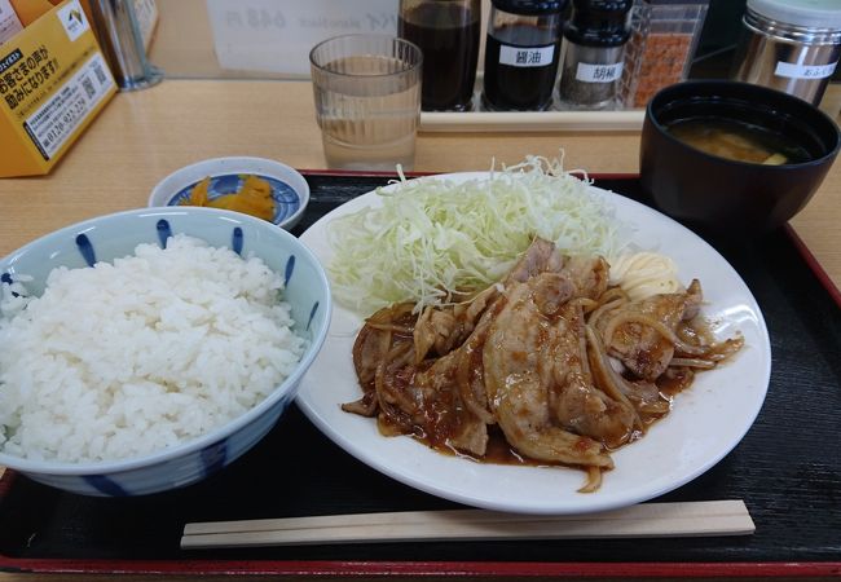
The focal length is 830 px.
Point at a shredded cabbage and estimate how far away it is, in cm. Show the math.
Pixel: (462, 234)
Endpoints: (327, 265), (607, 201)
Size in the image = sqrt((607 - 327)**2 + (265 - 201)**2) = 287 px
Real size ~ 14.6 cm
Depth = focal length * real size / size in the image = 830 * 14.6 / 287 = 42.2 cm
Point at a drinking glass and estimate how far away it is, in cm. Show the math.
Pixel: (368, 100)
Endpoints: (361, 35), (374, 168)
Size in the image = sqrt((374 - 361)**2 + (168 - 35)**2) = 134 px
Real size ~ 8.1 cm
Depth = focal length * real size / size in the image = 830 * 8.1 / 134 = 50.2 cm
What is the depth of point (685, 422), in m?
0.341
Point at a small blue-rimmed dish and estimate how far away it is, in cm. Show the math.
Pixel: (233, 181)
Endpoints: (158, 183), (308, 190)
Size in the image = sqrt((308 - 158)**2 + (190 - 183)**2) = 150 px
Real size ~ 8.6 cm
Depth = focal length * real size / size in the image = 830 * 8.6 / 150 = 47.6 cm
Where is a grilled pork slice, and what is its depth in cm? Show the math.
Pixel: (648, 330)
Endpoints: (616, 357), (700, 287)
Size in the image = sqrt((700 - 616)**2 + (357 - 287)**2) = 109 px
Real size ~ 4.8 cm
Depth = focal length * real size / size in the image = 830 * 4.8 / 109 = 36.6 cm
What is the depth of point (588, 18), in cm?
53.7
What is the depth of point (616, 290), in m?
0.404
